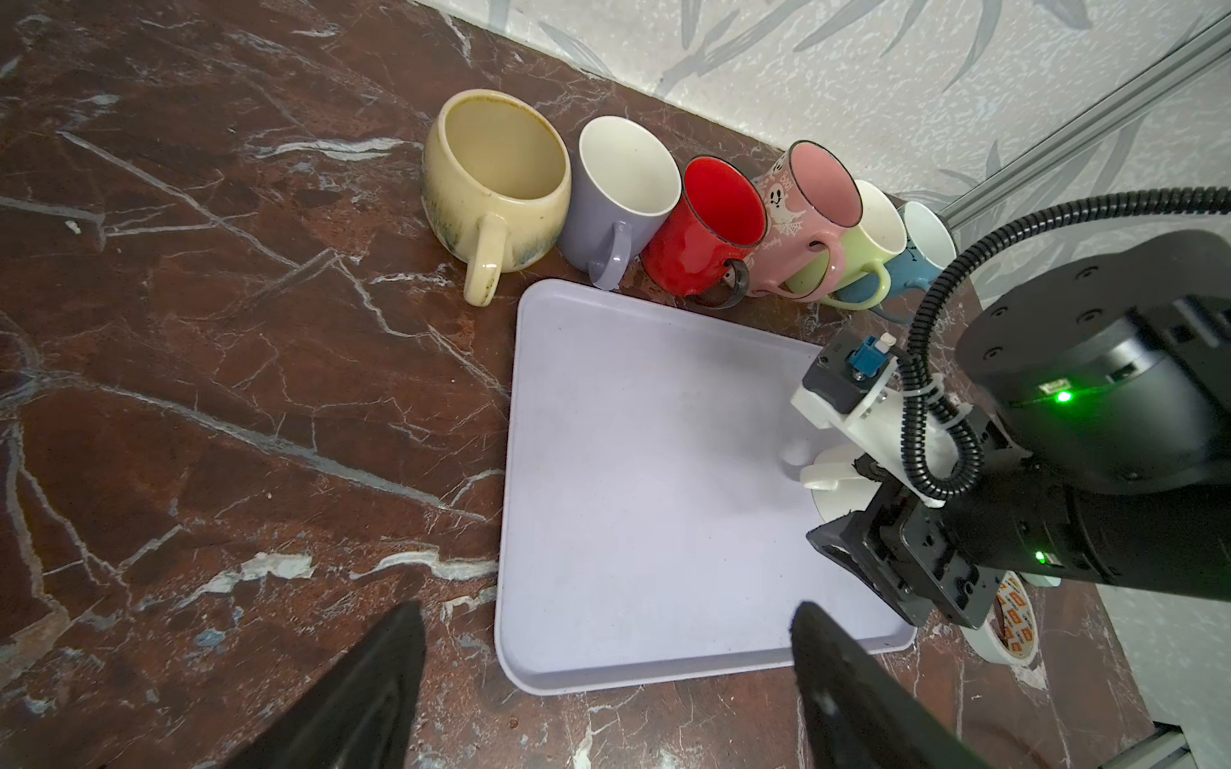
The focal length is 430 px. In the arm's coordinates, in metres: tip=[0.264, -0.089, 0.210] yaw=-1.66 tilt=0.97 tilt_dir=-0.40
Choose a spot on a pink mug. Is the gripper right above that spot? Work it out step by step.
Pink mug: at (792, 190)
Where the gripper would land: (471, 612)
Error right in the picture ≈ 0.204 m
Error up in the picture ≈ 0.294 m
Picture right, in the arm's axes = (cos(yaw), sin(yaw)) = (cos(-1.66), sin(-1.66)) = (-0.089, -0.996)
Picture up, in the arm's axes = (-sin(yaw), cos(yaw)) = (0.996, -0.089)
Move = error right * picture right + error up * picture up = 0.204 * (-0.089, -0.996) + 0.294 * (0.996, -0.089) = (0.275, -0.229) m
Goal = tip + move = (0.264, -0.089) + (0.275, -0.229) = (0.539, -0.318) m
Length of the move = sqrt(0.275^2 + (-0.229)^2) = 0.358 m
Lined up (within 0.02 m)? 0.358 >= 0.02, so no
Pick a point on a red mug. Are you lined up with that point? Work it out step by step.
Red mug: at (694, 241)
Where the gripper would land: (471, 612)
Error right in the picture ≈ 0.133 m
Error up in the picture ≈ 0.255 m
Picture right, in the arm's axes = (cos(yaw), sin(yaw)) = (cos(-1.66), sin(-1.66)) = (-0.089, -0.996)
Picture up, in the arm's axes = (-sin(yaw), cos(yaw)) = (0.996, -0.089)
Move = error right * picture right + error up * picture up = 0.133 * (-0.089, -0.996) + 0.255 * (0.996, -0.089) = (0.242, -0.155) m
Goal = tip + move = (0.264, -0.089) + (0.242, -0.155) = (0.506, -0.244) m
Length of the move = sqrt(0.242^2 + (-0.155)^2) = 0.287 m
Lined up (within 0.02 m)? 0.287 >= 0.02, so no
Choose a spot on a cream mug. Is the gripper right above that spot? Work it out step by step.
Cream mug: at (497, 174)
Where the gripper would land: (471, 612)
Error right in the picture ≈ -0.025 m, ignoring height (the point only appears right of the landing spot because of the viewpoint)
Error up in the picture ≈ 0.286 m
Picture right, in the arm's axes = (cos(yaw), sin(yaw)) = (cos(-1.66), sin(-1.66)) = (-0.089, -0.996)
Picture up, in the arm's axes = (-sin(yaw), cos(yaw)) = (0.996, -0.089)
Move = error right * picture right + error up * picture up = -0.025 * (-0.089, -0.996) + 0.286 * (0.996, -0.089) = (0.287, -0.001) m
Goal = tip + move = (0.264, -0.089) + (0.287, -0.001) = (0.551, -0.090) m
Length of the move = sqrt(0.287^2 + (-0.001)^2) = 0.287 m
Lined up (within 0.02 m)? 0.287 >= 0.02, so no
